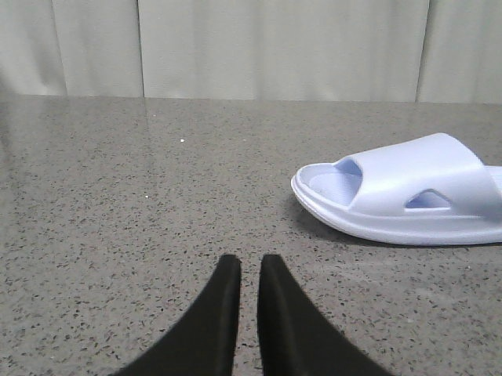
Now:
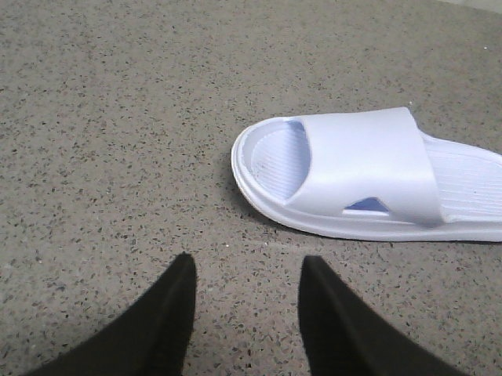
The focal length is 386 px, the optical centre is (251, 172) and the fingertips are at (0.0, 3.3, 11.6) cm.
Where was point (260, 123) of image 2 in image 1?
[311, 164]
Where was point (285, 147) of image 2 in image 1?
[338, 184]
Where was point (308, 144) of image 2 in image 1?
[358, 170]
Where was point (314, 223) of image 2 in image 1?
[380, 227]
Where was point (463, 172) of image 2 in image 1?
out of view
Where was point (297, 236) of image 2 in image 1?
[368, 248]
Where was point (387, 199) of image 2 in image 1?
[443, 188]
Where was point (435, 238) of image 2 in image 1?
out of view
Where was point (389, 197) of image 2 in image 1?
[444, 187]
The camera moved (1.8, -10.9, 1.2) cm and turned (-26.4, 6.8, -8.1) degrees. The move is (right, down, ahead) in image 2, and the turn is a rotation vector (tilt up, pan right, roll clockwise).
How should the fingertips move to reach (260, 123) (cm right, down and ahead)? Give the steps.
Match in image 1: (311, 164)
Lens distortion: small
With the camera's turn undone = (311, 164) rotated by (26.4, -6.8, 8.1) degrees = (283, -21)
Disparity in y = -21 - 123 = -144 px
Pixels from centre = -21 - 172 = -193 px
Depth = (focal length · move down - pixels from centre · move ahead) / disparity = (386 · (-10.9) - (-193) · 1.2) / (-144) = (-4207.4 - (-231.6)) / (-144) = -3975.8 / (-144) = 27.6 cm
Right of the camera = (x - centre x) · depth / focal length = (260 - 251) · 27.6 / 386 = 0.6 cm
Down from the camera = (y - centre y) · depth / focal length = (123 - 172) · 27.6 / 386 = -3.5 cm
Offset = (right, down, depth) - fingertips = (0.6, -3.5, 27.6) - (0.0, 3.3, 11.6) = (0.6, -6.8, 16.0) cm
Between the fingers? no
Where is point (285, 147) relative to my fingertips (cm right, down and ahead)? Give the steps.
Match in image 1: (338, 184)
Lens distortion: small
With the camera's turn undone = (338, 184) rotated by (26.4, -6.8, 8.1) degrees = (307, 8)
Disparity in y = 8 - 147 = -139 px
Pixels from centre = 8 - 172 = -164 px
Depth = (focal length · move down - pixels from centre · move ahead) / disparity = (386 · (-10.9) - (-164) · 1.2) / (-139) = (-4207.4 - (-196.8)) / (-139) = -4010.6 / (-139) = 28.9 cm
Right of the camera = (x - centre x) · depth / focal length = (285 - 251) · 28.9 / 386 = 2.5 cm
Down from the camera = (y - centre y) · depth / focal length = (147 - 172) · 28.9 / 386 = -1.9 cm
Offset = (right, down, depth) - fingertips = (2.5, -1.9, 28.9) - (0.0, 3.3, 11.6) = (2.5, -5.2, 17.3) cm
Between the fingers? no
